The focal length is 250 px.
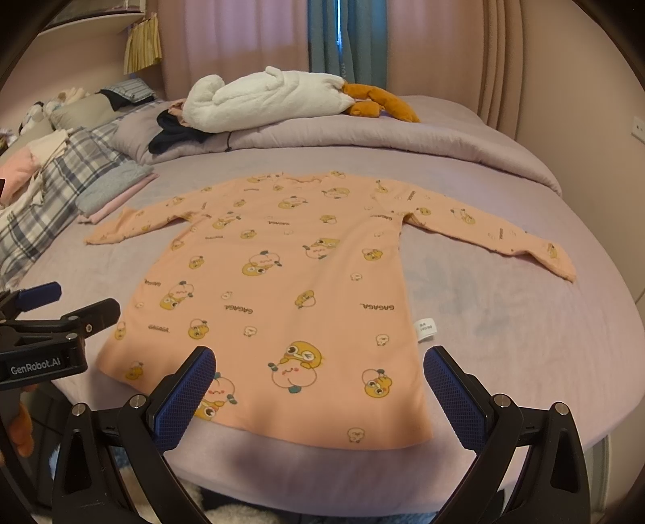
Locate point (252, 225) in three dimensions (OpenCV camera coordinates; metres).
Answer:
(-0.132, -0.092, 0.454)

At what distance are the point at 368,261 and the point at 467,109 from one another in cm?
127.6

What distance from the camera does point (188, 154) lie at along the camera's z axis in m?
0.744

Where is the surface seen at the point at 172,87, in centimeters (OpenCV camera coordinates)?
(-95.8, -120.1, 103.4)

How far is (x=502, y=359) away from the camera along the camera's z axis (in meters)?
0.254

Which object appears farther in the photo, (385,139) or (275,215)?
(385,139)

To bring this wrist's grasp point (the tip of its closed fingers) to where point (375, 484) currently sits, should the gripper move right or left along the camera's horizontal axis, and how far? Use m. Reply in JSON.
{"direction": "right", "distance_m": 0.053}

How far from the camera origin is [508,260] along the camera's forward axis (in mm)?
366

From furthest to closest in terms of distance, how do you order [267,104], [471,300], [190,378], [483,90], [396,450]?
[483,90]
[267,104]
[471,300]
[396,450]
[190,378]

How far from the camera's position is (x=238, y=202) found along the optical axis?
1.680ft

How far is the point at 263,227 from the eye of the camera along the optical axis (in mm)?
450

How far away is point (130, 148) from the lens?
68.0 centimetres

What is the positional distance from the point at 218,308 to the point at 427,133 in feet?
2.427

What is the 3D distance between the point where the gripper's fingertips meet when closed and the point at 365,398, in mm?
161

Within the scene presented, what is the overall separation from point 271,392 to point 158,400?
0.665 feet

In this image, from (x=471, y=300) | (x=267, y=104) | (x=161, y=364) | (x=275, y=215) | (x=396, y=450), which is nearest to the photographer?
(x=396, y=450)

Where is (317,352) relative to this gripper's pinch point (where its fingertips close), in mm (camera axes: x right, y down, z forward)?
(-6, 56, 158)

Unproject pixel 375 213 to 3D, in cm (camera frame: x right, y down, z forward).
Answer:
(10.3, -11.6, 45.9)

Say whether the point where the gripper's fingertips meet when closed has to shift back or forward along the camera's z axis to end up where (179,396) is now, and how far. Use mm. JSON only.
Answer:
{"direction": "back", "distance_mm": 51}

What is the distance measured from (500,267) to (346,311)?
293 mm

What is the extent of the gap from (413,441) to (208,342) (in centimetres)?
27.4

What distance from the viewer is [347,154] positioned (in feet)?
2.176

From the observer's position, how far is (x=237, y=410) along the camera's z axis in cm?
23.7

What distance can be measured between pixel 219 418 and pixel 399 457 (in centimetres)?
20.0

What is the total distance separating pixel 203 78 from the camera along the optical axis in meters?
0.562

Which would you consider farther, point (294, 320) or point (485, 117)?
point (485, 117)

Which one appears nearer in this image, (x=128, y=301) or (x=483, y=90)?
(x=128, y=301)
